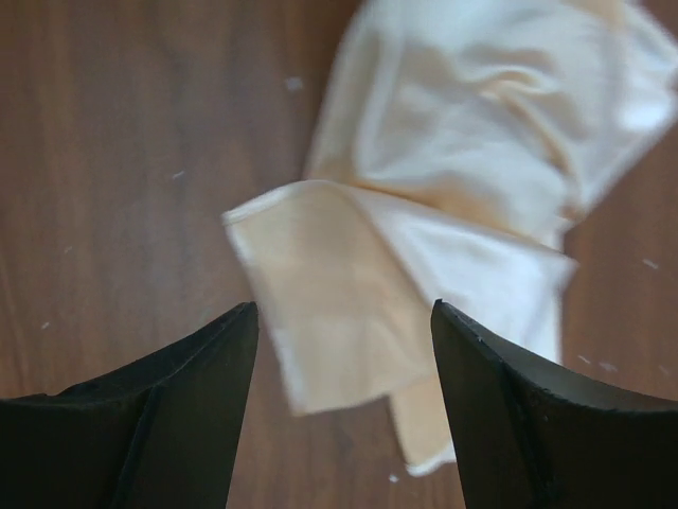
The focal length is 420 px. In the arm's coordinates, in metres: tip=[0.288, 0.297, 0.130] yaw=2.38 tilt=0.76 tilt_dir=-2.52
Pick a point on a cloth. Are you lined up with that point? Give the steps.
Cloth: pixel (481, 121)
Going straight down, the gripper lands at: (313, 265)
Error right in the image: about 0.095 m
Error up in the image: about 0.086 m
Image right, in the arm's axes = (cos(yaw), sin(yaw)) = (cos(2.38), sin(2.38)) = (-0.724, 0.690)
Image up, in the arm's axes = (-sin(yaw), cos(yaw)) = (-0.690, -0.724)
Move = error right * image right + error up * image up = 0.095 * (-0.724, 0.690) + 0.086 * (-0.690, -0.724) = (-0.128, 0.003) m
New position = tip + move = (0.288, 0.297) + (-0.128, 0.003) = (0.160, 0.300) m
Distance to move = sqrt((-0.128)^2 + 0.003^2) = 0.128 m
Lined up (within 0.02 m)? 0.128 >= 0.02, so no
